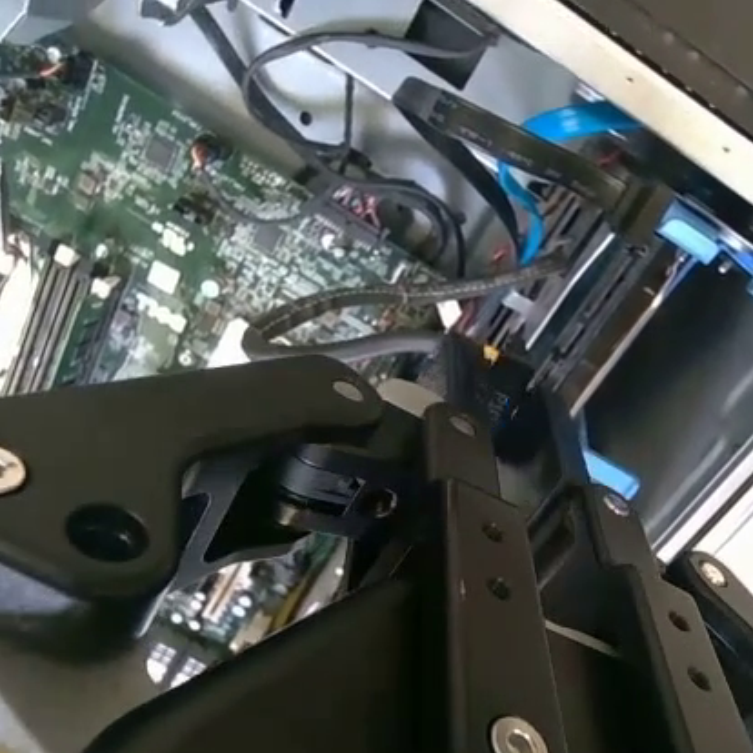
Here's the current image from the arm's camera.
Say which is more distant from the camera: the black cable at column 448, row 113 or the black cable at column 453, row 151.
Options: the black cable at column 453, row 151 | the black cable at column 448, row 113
the black cable at column 453, row 151
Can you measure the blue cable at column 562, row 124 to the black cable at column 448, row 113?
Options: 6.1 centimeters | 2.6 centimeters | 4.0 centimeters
4.0 centimeters
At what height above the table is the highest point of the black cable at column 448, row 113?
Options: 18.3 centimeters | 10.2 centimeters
18.3 centimeters
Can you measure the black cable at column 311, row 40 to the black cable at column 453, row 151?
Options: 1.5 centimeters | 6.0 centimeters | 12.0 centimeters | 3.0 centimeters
6.0 centimeters
